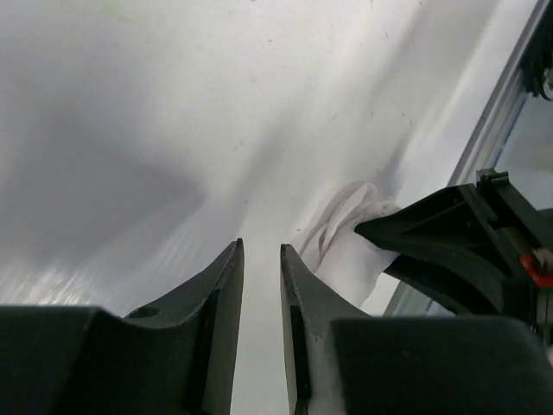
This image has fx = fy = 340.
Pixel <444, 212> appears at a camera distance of 9in.
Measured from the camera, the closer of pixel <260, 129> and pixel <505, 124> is pixel <260, 129>.
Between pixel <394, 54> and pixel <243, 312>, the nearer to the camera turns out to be pixel <243, 312>.
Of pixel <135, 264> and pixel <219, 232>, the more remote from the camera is pixel <219, 232>.
